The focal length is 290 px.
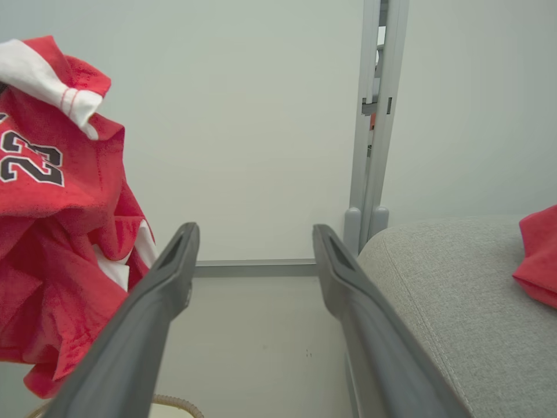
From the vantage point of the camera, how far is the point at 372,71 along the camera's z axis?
0.596 m

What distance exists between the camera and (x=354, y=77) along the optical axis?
0.598m

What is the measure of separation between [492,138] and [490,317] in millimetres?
516

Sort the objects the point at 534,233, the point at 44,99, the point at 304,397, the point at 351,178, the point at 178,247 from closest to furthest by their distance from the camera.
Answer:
the point at 178,247 < the point at 44,99 < the point at 534,233 < the point at 304,397 < the point at 351,178

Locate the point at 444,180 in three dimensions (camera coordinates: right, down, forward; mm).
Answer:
(382, -66, 695)

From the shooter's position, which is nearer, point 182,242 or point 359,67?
point 182,242

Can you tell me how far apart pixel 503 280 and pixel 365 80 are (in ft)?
1.467

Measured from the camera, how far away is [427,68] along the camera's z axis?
23.17 inches

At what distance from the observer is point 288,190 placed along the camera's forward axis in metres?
0.707

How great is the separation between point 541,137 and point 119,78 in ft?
3.020

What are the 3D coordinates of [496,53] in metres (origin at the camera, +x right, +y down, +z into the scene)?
(0.421, -0.302, 0.574)

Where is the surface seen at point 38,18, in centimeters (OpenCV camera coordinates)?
(-49.5, -39.7, 51.2)

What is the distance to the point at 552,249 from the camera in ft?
0.907

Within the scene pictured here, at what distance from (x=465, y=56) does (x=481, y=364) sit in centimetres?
57.2

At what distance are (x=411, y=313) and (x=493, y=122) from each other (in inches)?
20.76

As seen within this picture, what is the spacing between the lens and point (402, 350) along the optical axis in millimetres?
66

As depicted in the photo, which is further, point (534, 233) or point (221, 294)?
point (221, 294)

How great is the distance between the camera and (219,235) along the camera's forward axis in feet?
2.498

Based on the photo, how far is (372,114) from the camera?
2.081ft

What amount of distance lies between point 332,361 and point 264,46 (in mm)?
662

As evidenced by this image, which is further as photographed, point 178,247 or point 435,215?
point 435,215

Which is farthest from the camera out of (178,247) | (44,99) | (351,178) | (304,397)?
(351,178)

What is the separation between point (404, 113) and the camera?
2.062 ft
